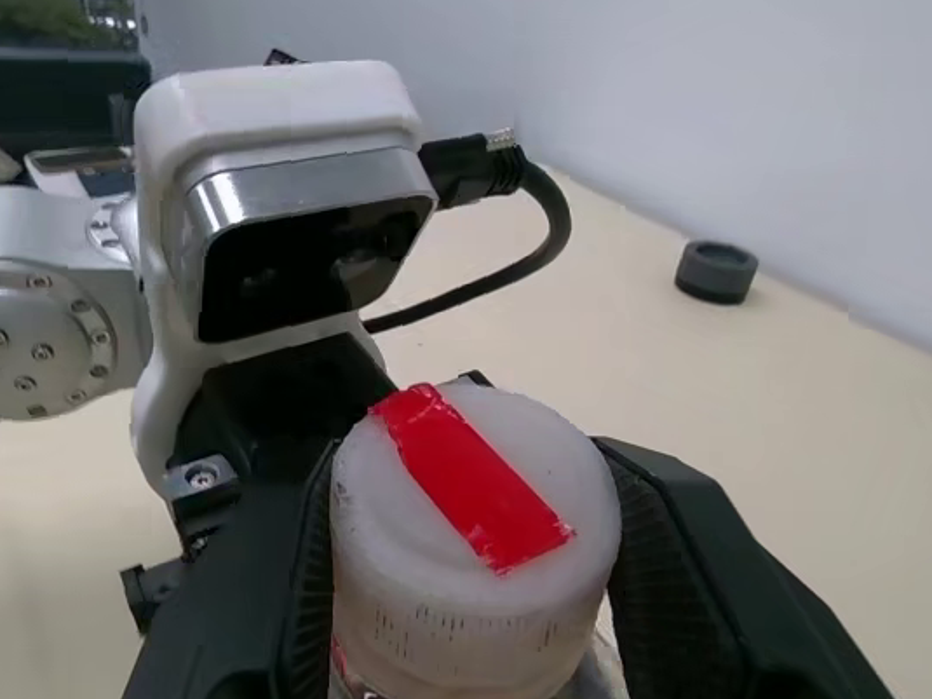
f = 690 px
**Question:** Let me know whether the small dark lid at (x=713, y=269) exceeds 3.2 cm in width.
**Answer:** Yes.

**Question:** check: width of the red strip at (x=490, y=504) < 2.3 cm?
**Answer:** Yes.

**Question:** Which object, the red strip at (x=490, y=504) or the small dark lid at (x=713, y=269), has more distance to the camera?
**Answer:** The small dark lid.

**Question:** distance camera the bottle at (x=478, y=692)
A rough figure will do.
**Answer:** 8 cm.

